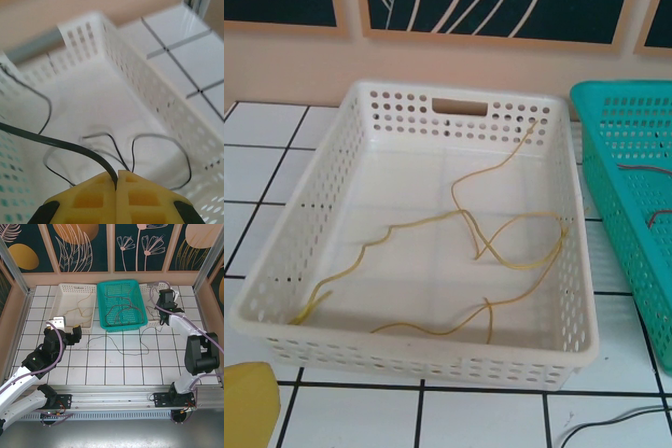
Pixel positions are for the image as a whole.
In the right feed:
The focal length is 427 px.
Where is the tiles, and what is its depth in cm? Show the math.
Position in the image: (342, 431)
Endpoints: (284, 437), (414, 437)
Size in pixels = 414 − 284 = 130 px
Real size ≈ 9.5 cm
Depth = focal length × real size / size in pixels = 427 × 9.5 / 130 = 31.2 cm
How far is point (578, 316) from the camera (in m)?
0.325
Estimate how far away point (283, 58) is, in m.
0.554
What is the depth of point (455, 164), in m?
0.532
